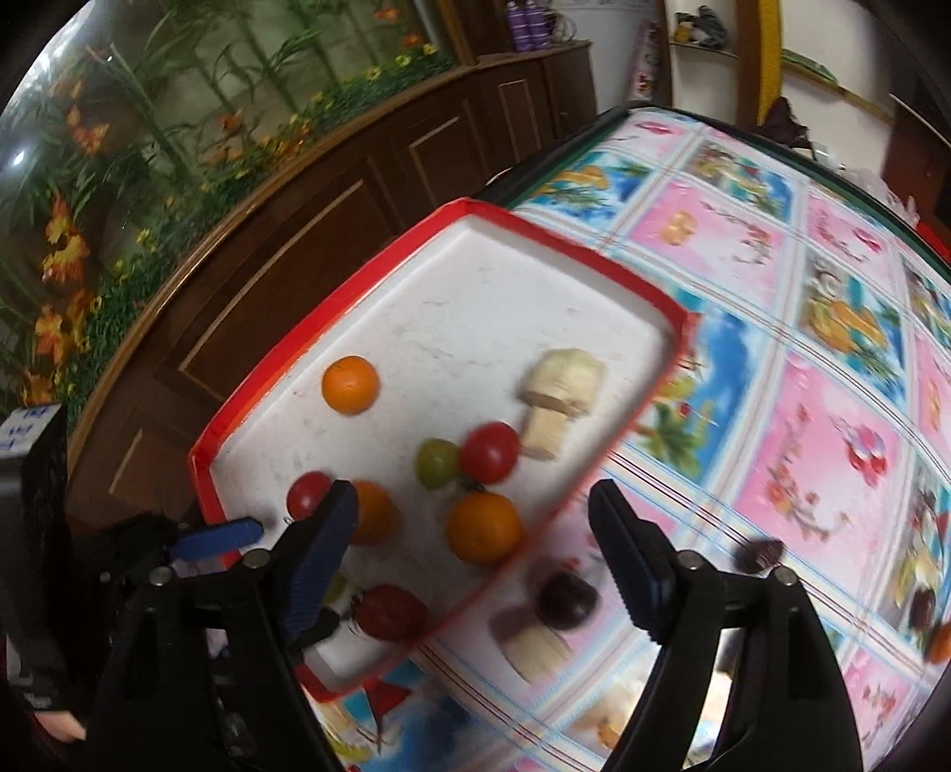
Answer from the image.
If the robot picked up the green fruit at (437, 456) and carried it over to the red-rimmed white tray at (457, 309), would it move up or down in the image?
up
Is the width of the green fruit at (437, 456) over 0.041 m? Return a boolean.
false
